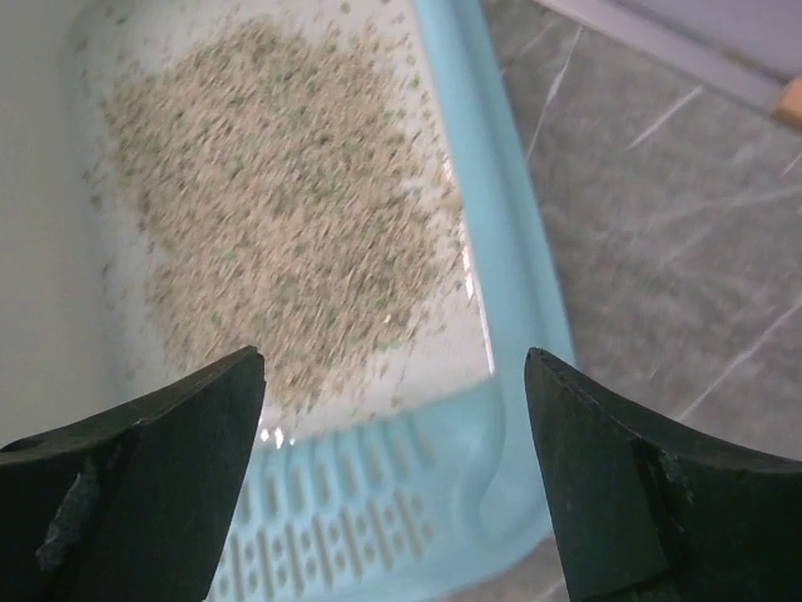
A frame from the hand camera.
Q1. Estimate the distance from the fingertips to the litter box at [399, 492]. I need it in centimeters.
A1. Around 10.5 cm.

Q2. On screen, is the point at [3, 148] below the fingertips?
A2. No.

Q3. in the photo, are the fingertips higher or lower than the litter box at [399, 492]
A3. Higher.

